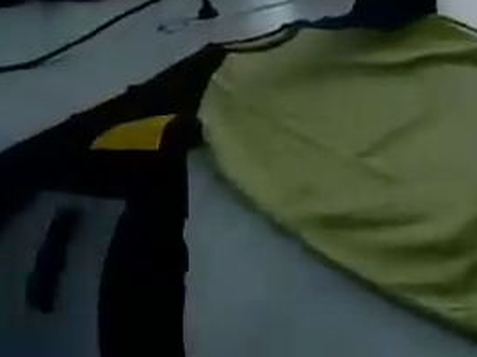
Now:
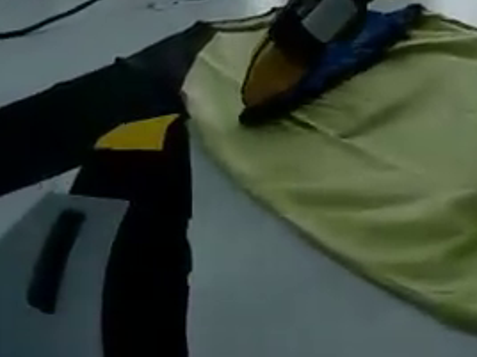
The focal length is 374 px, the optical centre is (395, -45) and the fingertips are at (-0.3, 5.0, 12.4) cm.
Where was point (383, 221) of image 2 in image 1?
[402, 241]
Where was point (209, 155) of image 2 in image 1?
[226, 181]
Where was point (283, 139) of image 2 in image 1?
[300, 161]
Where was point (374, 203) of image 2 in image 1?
[392, 223]
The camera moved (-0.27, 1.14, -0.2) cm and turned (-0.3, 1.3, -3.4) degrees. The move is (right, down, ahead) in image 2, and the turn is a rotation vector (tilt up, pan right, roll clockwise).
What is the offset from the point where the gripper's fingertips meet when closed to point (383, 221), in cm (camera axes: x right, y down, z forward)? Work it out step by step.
Match in image 1: (402, 241)
Lens distortion: too large to triangulate
Depth ≈ 14.5 cm
Right of the camera ≈ -0.5 cm
Down from the camera ≈ 12.7 cm
From the fingertips = (right, down, depth) - fingertips = (-0.5, 12.7, 14.5) - (-0.3, 5.0, 12.4) = (-0.2, 7.7, 2.1) cm
Between the fingers? no
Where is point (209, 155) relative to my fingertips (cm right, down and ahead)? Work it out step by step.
Match in image 1: (226, 181)
Lens distortion: too large to triangulate
Depth ≈ 18.4 cm
Right of the camera ≈ -11.4 cm
Down from the camera ≈ 12.3 cm
From the fingertips = (right, down, depth) - fingertips = (-11.4, 12.3, 18.4) - (-0.3, 5.0, 12.4) = (-11.1, 7.3, 6.0) cm
Between the fingers? no
